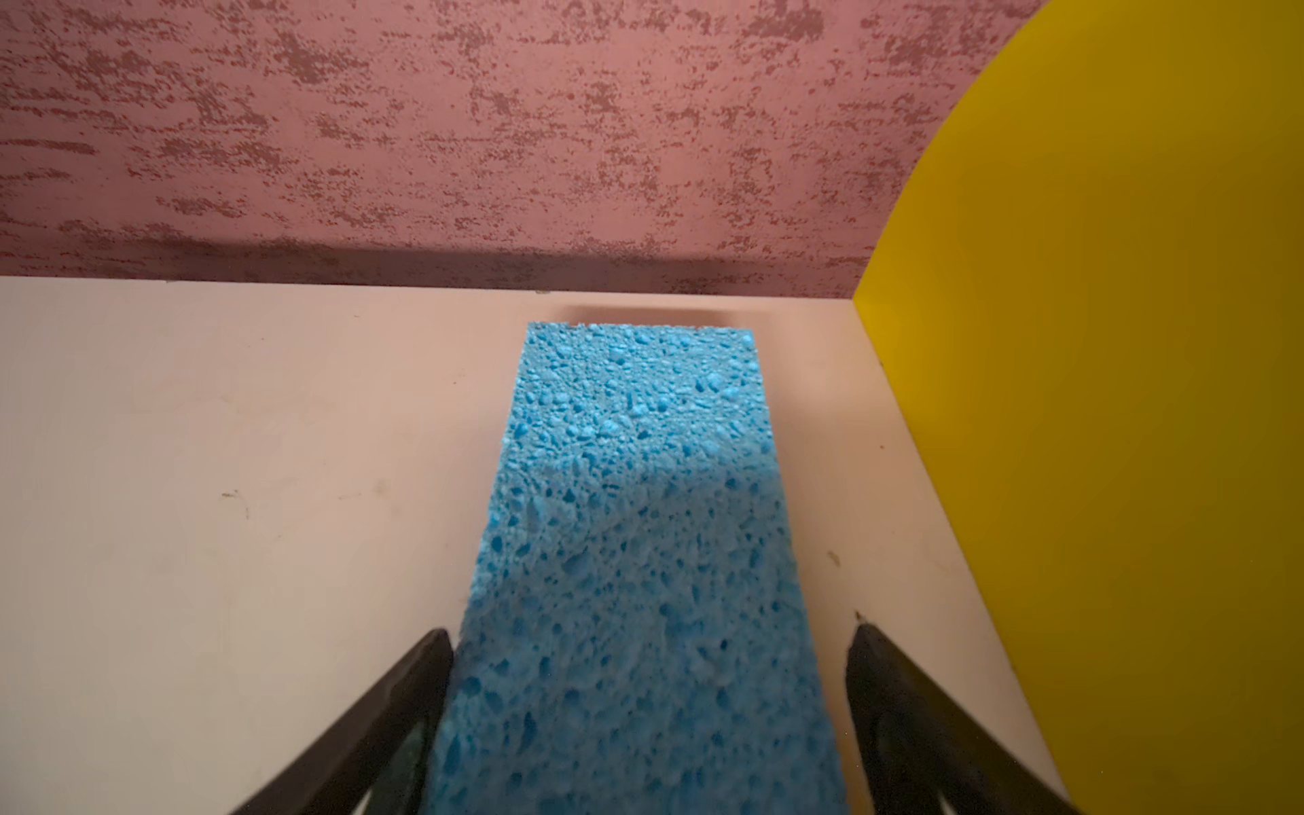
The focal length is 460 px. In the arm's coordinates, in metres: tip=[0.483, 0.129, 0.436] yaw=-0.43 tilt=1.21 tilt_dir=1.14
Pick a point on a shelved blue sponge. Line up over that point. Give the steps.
Shelved blue sponge: pixel (636, 697)
Spot straight below the gripper: (646, 660)
Gap right in the picture ≈ -0.002 m
Gap up in the picture ≈ -0.007 m
Picture right, in the arm's axes = (cos(yaw), sin(yaw)) = (cos(-0.43), sin(-0.43)) = (0.909, -0.417)
Picture up, in the arm's axes = (-sin(yaw), cos(yaw)) = (0.417, 0.909)
Move = gap right × picture right + gap up × picture up = -0.002 × (0.909, -0.417) + (-0.007) × (0.417, 0.909) = (-0.005, -0.006) m
Target = tip + move = (0.483, 0.129) + (-0.005, -0.006) = (0.478, 0.123) m
Distance to move = √((-0.005)² + (-0.006)²) = 0.008 m
Lined up before moving (within 0.02 m)? 0.008 < 0.02, so yes
